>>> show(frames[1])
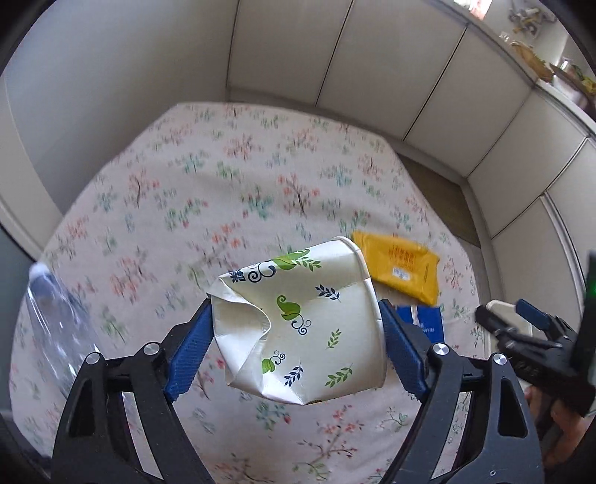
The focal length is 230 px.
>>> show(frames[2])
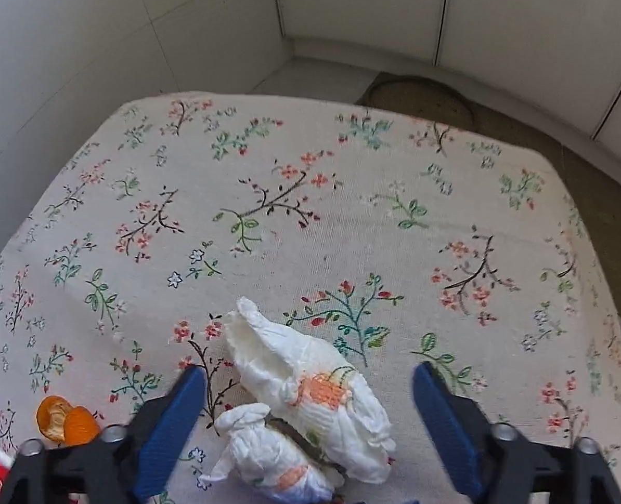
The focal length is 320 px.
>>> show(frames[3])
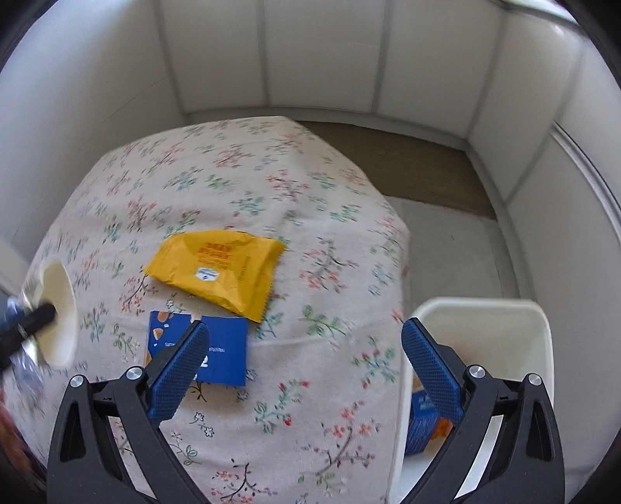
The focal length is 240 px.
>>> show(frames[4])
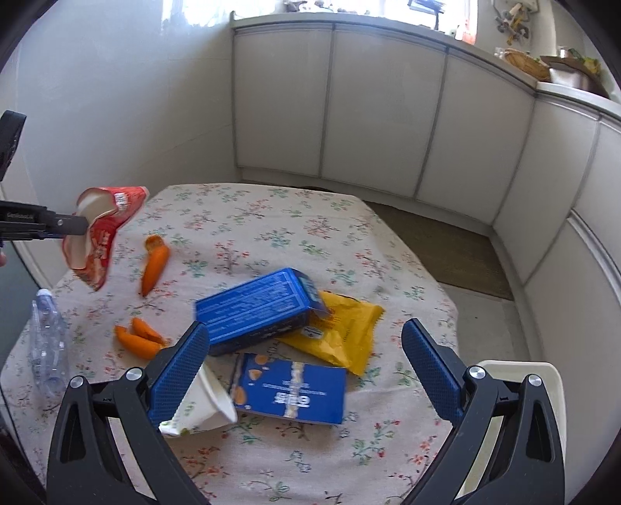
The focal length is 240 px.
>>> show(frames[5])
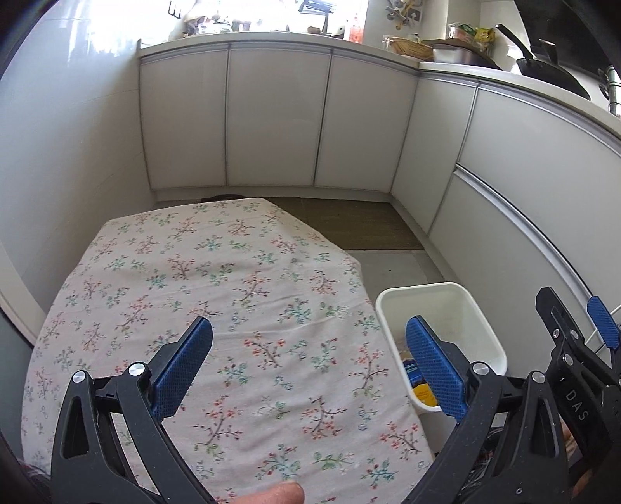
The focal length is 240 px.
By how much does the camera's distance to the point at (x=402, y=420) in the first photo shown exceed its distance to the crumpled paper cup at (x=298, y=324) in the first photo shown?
The point at (x=402, y=420) in the first photo shown is 6.3 cm farther back.
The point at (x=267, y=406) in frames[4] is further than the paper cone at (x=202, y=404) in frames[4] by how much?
3.3 cm farther.
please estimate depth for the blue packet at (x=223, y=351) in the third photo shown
16.2 cm.
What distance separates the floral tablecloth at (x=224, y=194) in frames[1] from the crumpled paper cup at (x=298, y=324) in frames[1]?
Straight line: 20.0 cm.
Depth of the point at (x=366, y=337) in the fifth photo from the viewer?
The camera is 32.0 cm from the point at (x=366, y=337) in the fifth photo.
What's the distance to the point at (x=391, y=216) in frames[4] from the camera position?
91.6 cm from the camera.
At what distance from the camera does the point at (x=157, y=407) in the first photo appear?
Around 4.1 cm.
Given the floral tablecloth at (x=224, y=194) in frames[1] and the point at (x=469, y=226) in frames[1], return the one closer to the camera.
The nearer one is the floral tablecloth at (x=224, y=194) in frames[1].
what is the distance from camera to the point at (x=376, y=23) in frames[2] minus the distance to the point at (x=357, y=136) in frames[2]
The point at (x=376, y=23) in frames[2] is farther by 37.0 cm.
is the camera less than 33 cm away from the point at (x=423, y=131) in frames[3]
no
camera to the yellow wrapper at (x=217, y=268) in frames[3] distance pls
Roughly 20.8 cm.
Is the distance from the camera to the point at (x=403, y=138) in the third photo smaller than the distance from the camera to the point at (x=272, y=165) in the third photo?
no
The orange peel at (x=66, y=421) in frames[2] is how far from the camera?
About 12.0 cm.
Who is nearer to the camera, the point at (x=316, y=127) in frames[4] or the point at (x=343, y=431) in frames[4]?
The point at (x=343, y=431) in frames[4], by the look of it.
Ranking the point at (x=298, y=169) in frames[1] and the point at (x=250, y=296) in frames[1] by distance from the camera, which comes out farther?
That's the point at (x=298, y=169) in frames[1].
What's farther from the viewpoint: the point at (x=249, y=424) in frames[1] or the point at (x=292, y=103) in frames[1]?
The farther one is the point at (x=292, y=103) in frames[1].
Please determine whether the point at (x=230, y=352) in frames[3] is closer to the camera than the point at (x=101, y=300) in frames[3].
yes
